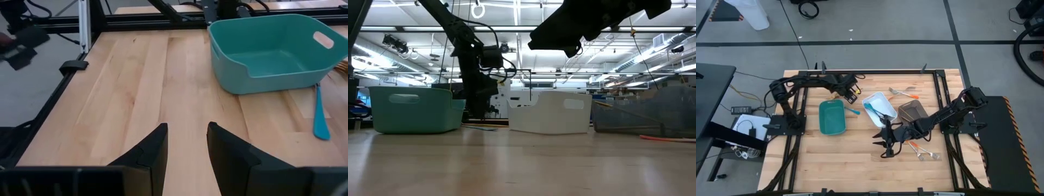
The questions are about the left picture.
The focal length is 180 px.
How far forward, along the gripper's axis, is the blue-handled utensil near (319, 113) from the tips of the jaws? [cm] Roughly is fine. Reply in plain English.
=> The approach-axis offset between the TCP and the blue-handled utensil near (319, 113) is 16 centimetres.
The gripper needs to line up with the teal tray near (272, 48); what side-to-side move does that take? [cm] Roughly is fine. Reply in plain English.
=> Measured left/right from the fingertips, the teal tray near (272, 48) sits 21 centimetres to the right.
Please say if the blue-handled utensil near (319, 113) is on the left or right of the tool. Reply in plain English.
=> To grasp the blue-handled utensil near (319, 113), the jaws have to slide right.
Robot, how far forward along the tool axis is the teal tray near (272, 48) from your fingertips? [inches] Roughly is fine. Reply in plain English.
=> The fingertips would draw even with the teal tray near (272, 48) after a forward move of 12 inches.
